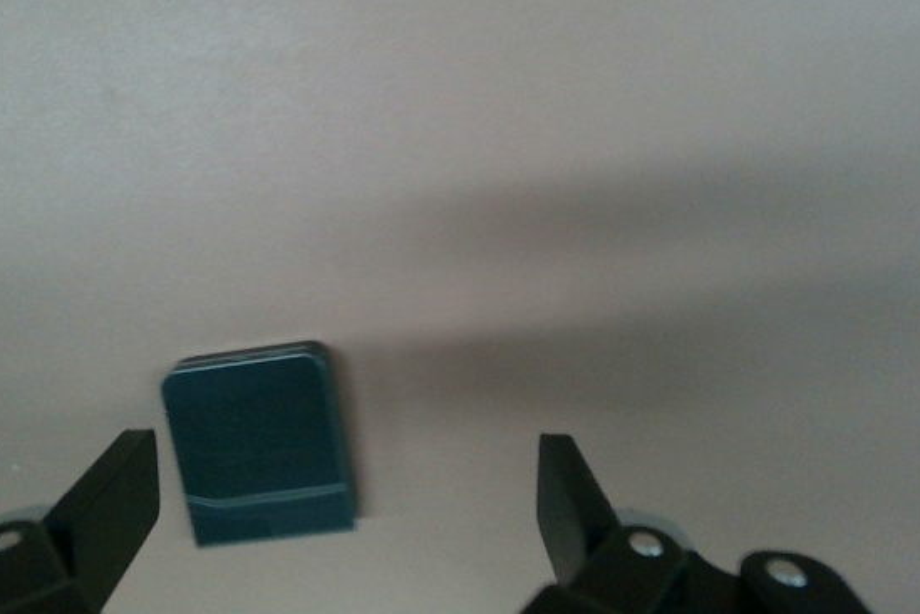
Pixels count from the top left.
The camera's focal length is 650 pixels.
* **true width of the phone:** 7 cm
